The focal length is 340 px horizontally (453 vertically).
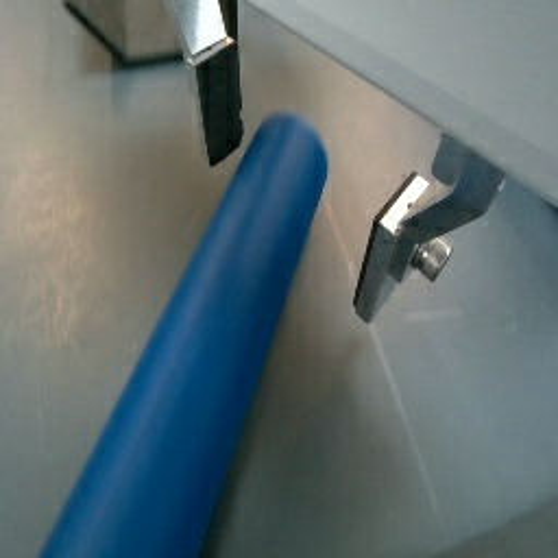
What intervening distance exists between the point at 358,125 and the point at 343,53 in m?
0.158

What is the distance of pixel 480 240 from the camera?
0.183 m

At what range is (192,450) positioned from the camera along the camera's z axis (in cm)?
9.8

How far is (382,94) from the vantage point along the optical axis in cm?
23.6

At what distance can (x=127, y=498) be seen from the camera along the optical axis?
0.090 m

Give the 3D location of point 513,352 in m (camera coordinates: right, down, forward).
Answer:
(0.111, 0.025, 0.155)

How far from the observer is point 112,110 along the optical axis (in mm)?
214

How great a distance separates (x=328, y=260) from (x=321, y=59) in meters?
0.139

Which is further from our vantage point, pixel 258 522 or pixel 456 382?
pixel 456 382

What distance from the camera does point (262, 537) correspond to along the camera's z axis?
0.391 feet

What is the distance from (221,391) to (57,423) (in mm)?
75

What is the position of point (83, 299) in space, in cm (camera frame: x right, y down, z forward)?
(-8.7, 0.7, 15.6)

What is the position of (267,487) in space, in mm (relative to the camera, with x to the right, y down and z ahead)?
(-2, 58, 126)

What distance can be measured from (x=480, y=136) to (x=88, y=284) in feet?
0.526

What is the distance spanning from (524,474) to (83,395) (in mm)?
177

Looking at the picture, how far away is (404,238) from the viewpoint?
0.370 feet

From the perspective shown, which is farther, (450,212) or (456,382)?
(456,382)

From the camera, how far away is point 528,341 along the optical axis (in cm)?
15.8

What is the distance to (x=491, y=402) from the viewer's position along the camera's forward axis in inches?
5.69

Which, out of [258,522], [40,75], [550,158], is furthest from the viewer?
[40,75]

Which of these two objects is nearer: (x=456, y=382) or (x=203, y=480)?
(x=203, y=480)

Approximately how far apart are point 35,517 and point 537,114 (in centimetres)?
16.4

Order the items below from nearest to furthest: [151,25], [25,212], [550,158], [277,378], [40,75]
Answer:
[550,158]
[277,378]
[25,212]
[40,75]
[151,25]
